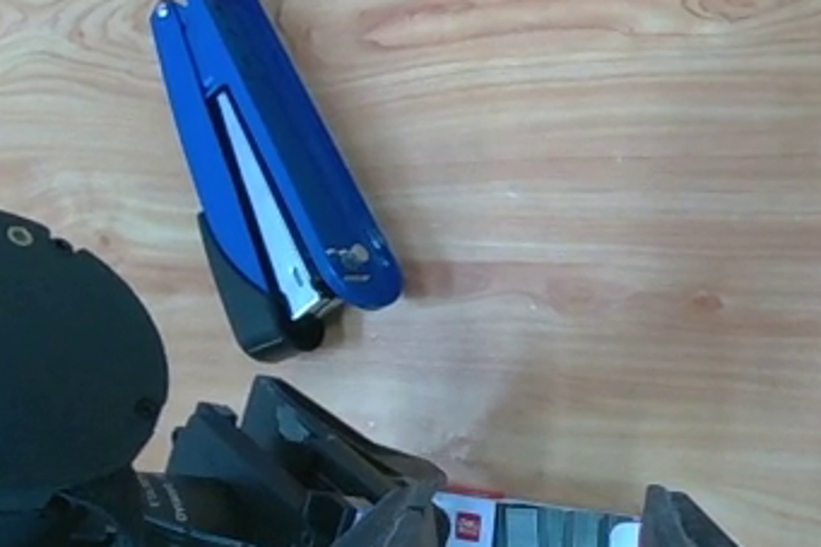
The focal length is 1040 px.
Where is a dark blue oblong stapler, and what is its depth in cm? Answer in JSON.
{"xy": [275, 177], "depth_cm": 36.9}
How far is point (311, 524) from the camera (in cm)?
24.9
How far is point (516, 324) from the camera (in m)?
0.37
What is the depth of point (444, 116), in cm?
37.9
